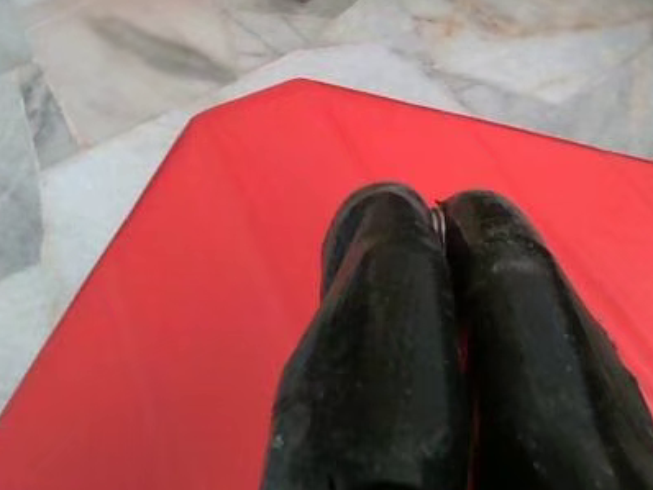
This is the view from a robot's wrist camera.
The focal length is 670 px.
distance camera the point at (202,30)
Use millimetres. 915 millimetres
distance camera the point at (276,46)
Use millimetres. 893 millimetres
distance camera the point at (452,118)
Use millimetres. 277 millimetres
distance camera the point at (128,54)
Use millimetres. 897 millimetres
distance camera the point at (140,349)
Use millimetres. 233 millimetres
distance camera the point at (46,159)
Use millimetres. 822 millimetres
